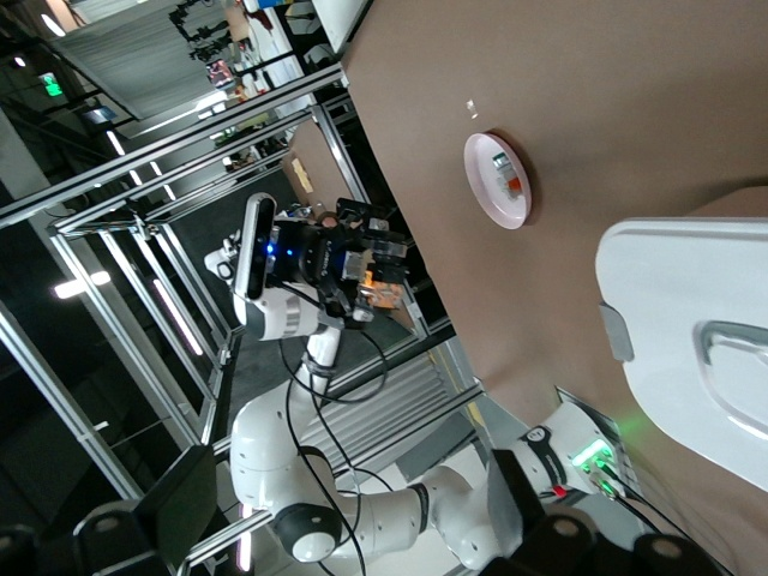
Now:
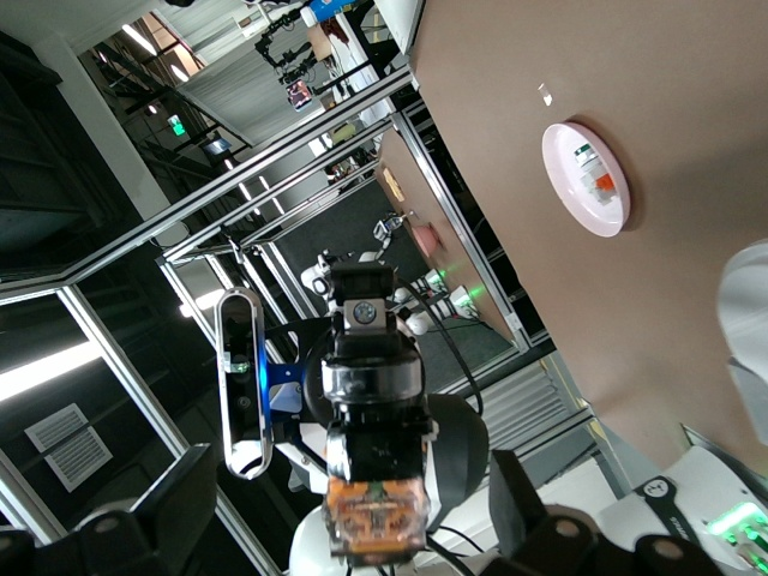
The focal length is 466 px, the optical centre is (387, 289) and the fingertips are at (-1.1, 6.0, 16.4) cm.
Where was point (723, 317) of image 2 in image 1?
[598, 275]
